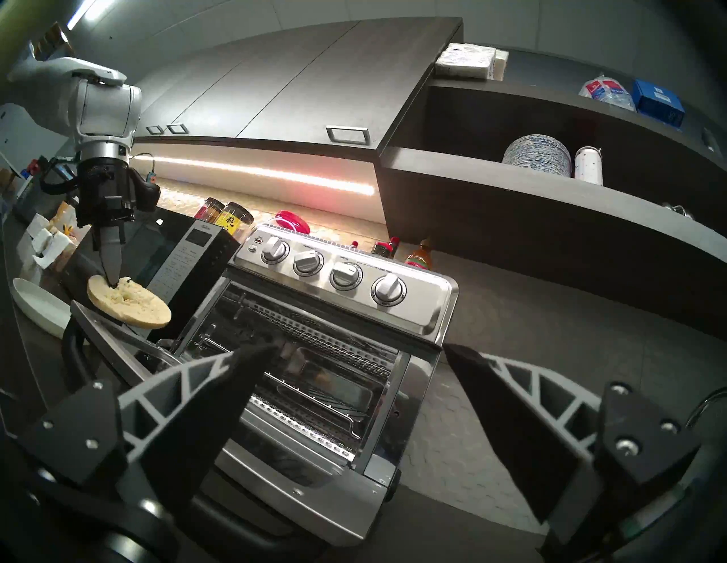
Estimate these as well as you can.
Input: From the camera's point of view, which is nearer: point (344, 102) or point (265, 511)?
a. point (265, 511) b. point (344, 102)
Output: a
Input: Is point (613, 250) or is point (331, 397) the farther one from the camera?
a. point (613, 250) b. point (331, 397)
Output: a
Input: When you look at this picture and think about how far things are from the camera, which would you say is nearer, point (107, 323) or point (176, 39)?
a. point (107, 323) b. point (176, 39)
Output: a
